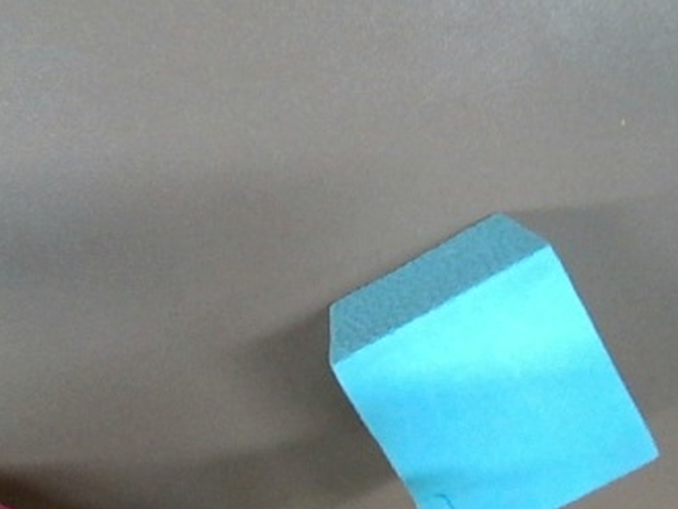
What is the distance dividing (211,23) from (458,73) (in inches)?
2.80

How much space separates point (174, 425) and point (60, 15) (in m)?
0.126

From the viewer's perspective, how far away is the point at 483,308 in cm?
18.4

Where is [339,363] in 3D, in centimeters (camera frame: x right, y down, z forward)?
(0.0, 2.6, 18.7)

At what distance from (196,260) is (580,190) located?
0.380ft

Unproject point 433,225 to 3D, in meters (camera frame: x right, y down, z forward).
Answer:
(0.028, -0.009, 0.237)

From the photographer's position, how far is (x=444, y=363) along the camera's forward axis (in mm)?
186

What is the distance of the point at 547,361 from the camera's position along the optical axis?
0.185 m

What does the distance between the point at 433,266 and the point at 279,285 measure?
0.049 meters

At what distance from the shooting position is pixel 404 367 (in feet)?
0.611

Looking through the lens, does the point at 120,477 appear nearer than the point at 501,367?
No

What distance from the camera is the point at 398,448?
189 mm

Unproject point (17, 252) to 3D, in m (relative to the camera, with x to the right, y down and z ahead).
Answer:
(-0.095, -0.001, 0.239)

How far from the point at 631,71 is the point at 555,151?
0.031 m

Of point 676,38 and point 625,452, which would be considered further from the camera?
point 676,38

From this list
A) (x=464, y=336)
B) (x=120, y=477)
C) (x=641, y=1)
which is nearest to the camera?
(x=464, y=336)

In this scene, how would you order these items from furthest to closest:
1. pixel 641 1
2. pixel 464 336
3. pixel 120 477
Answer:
1. pixel 120 477
2. pixel 641 1
3. pixel 464 336

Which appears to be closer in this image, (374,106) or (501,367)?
(501,367)

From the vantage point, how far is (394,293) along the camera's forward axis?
0.214 m

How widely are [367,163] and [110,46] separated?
0.080 meters

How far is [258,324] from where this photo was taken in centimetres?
24.3

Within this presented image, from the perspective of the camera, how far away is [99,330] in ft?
0.801

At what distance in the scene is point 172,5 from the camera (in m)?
0.224
